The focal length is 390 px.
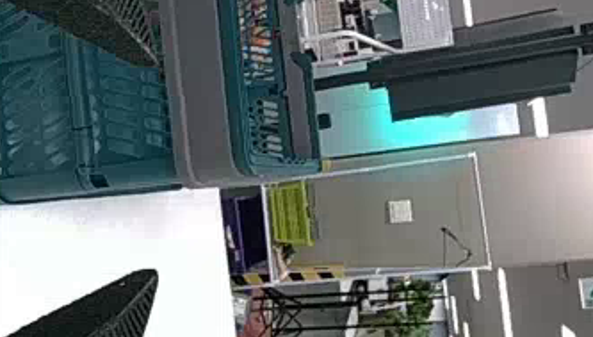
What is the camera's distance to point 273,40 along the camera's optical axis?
582 millimetres

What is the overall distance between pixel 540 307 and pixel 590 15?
10.159 ft

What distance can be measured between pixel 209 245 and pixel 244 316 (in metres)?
1.881

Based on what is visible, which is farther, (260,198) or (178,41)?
(260,198)

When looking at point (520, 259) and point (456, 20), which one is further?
point (456, 20)

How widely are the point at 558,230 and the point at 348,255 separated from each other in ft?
3.787

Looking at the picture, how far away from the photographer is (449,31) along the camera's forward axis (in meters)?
1.483

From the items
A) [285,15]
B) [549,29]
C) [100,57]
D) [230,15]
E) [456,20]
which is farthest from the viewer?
[456,20]

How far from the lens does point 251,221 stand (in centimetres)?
217.1

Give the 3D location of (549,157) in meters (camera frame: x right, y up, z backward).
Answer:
(1.375, 0.058, -2.027)

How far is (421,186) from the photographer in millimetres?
2205

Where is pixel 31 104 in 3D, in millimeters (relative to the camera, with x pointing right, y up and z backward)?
(-223, 54, -333)

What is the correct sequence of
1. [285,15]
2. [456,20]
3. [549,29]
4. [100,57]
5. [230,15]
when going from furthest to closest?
1. [456,20]
2. [549,29]
3. [285,15]
4. [100,57]
5. [230,15]

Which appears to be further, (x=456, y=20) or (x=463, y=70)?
(x=456, y=20)

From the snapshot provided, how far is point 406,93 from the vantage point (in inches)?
61.27

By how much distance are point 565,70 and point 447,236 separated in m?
1.063

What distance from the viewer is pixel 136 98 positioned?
317 millimetres

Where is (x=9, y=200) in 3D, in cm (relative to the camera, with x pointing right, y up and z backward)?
(-24.3, -2.7, -33.7)

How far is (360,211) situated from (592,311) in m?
2.456

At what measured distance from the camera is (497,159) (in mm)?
2093

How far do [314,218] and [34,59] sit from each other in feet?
6.503

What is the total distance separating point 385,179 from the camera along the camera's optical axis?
7.422 ft

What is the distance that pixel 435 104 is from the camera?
5.126 feet
